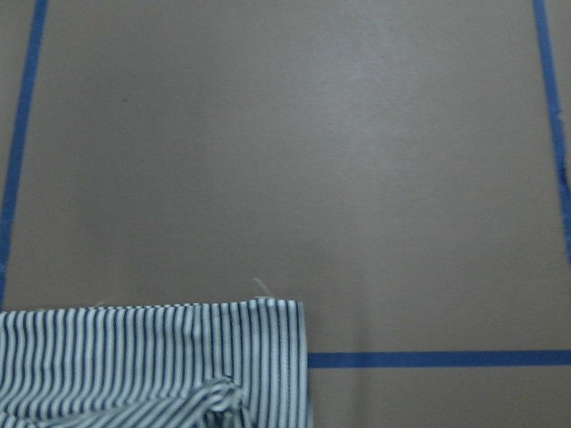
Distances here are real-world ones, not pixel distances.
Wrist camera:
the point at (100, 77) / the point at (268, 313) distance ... 0.214 meters
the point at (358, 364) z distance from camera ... 0.264 meters
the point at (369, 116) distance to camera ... 0.306 meters
